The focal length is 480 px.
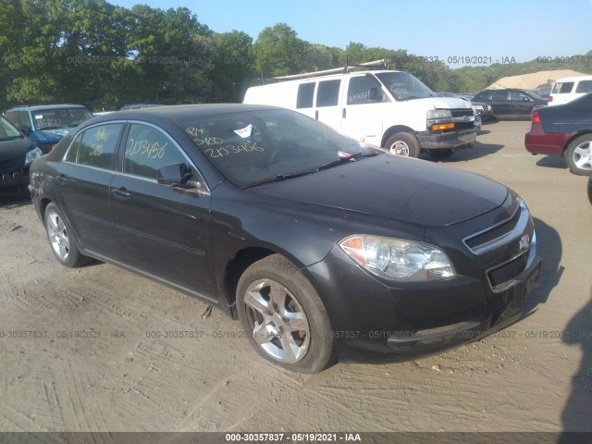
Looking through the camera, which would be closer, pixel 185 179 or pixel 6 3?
pixel 185 179

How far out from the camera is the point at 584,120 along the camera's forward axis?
25.9 ft

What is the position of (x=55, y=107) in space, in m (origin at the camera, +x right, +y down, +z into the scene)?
(-5.99, -2.84, 11.92)

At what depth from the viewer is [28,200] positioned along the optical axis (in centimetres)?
914

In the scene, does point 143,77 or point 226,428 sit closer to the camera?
point 226,428

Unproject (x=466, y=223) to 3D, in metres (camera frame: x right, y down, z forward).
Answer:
(0.99, 0.01, 2.79)

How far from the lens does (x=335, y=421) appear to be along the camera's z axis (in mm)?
2666

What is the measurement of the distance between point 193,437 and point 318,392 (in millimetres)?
770

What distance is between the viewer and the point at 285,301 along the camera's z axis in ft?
9.86

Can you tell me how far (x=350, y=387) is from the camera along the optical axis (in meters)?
2.95

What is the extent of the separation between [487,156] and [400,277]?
9394mm

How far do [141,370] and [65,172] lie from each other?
241 cm

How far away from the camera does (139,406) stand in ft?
9.61

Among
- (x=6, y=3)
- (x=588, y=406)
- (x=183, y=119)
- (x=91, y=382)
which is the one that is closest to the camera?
(x=588, y=406)

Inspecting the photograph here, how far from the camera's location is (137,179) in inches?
152

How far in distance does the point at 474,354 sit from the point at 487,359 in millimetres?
91

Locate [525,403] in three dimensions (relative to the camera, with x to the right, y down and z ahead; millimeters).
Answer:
(1269, 1004, 2648)

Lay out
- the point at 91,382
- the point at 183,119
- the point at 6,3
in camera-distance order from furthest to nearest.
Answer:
1. the point at 6,3
2. the point at 183,119
3. the point at 91,382

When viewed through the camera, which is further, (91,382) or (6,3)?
(6,3)

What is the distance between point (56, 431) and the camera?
2.78 metres

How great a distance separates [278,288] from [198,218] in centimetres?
80

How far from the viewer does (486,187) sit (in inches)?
134

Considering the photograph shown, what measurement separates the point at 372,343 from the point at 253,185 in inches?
52.2
